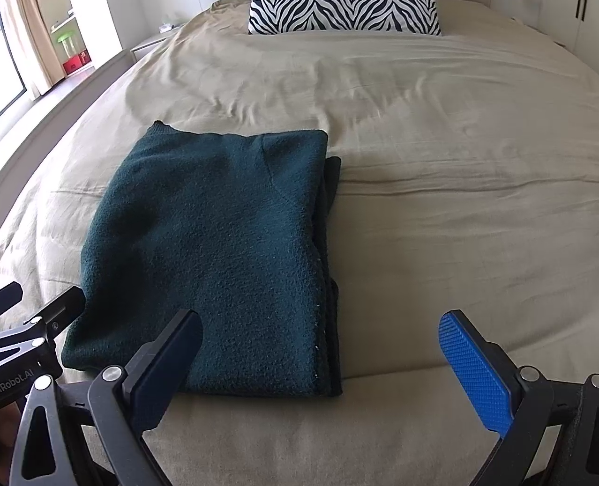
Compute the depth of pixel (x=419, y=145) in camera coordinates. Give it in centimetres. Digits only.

31.9

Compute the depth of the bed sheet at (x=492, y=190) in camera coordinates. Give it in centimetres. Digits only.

26.5

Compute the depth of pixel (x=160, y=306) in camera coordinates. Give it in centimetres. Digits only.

20.7

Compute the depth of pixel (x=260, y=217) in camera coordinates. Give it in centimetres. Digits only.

23.6

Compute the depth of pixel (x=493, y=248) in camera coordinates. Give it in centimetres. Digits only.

22.6

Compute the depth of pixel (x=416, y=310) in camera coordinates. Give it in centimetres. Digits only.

20.7

